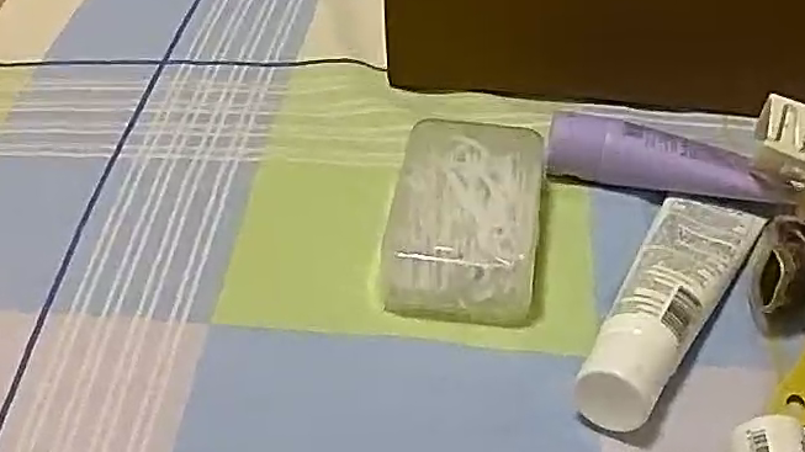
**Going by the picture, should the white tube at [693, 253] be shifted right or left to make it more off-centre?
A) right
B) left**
A)

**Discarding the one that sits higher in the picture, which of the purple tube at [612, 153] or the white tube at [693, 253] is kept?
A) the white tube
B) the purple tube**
A)

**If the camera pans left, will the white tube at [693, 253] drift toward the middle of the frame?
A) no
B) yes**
A)

